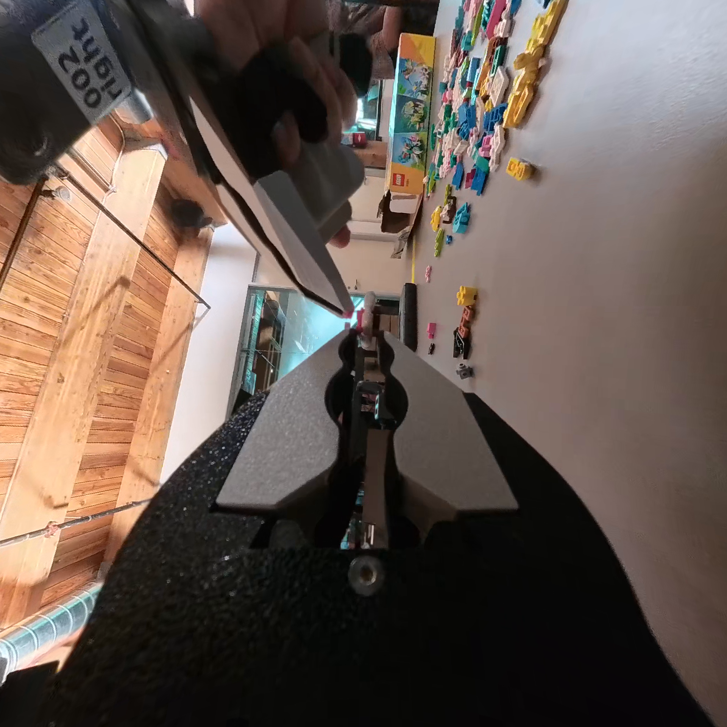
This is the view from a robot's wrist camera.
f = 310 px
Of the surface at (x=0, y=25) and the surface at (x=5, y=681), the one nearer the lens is the surface at (x=0, y=25).
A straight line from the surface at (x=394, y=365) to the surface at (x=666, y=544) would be nine centimetres long.
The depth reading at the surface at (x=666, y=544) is nine centimetres.
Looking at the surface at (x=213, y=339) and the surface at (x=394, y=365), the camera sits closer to the surface at (x=394, y=365).
